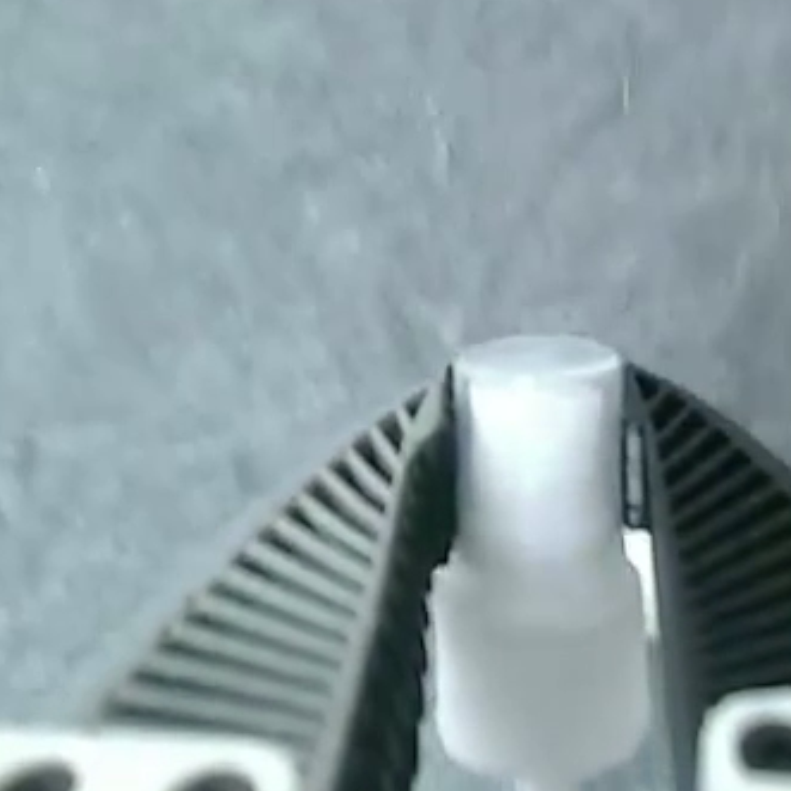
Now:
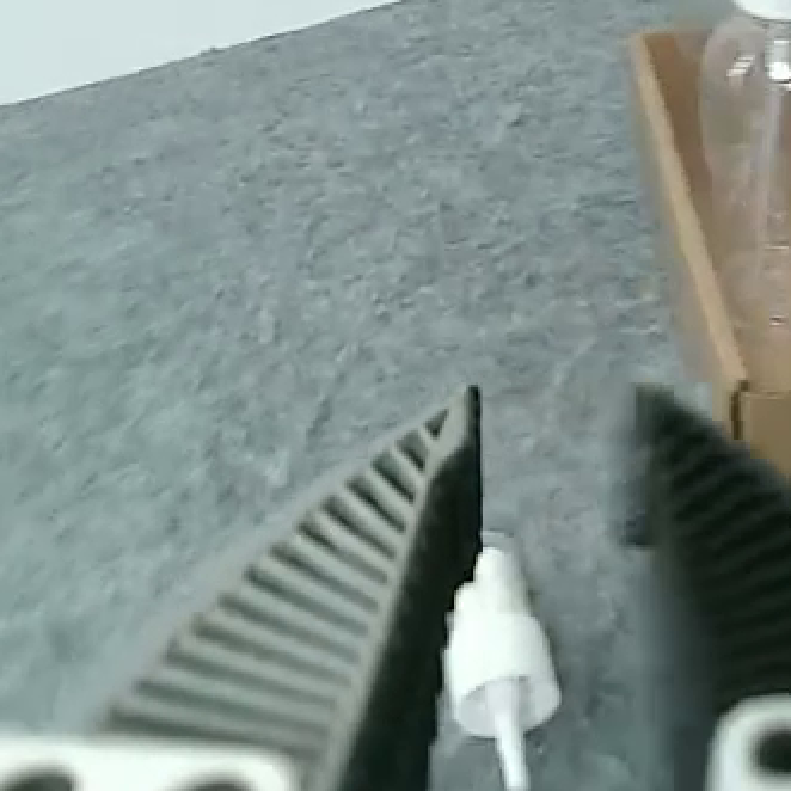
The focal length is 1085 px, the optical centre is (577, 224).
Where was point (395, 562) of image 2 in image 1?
on the gripper
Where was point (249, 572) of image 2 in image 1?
on the gripper
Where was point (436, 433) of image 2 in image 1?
on the gripper
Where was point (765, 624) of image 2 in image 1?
on the gripper
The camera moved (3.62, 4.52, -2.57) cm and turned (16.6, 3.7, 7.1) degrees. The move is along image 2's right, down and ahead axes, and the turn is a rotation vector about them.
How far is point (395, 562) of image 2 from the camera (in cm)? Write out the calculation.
In image 1: it moves with the camera, so can't triangulate
Depth ≈ 9.3 cm
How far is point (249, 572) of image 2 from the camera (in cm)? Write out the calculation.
In image 1: it moves with the camera, so can't triangulate
Depth ≈ 9.0 cm
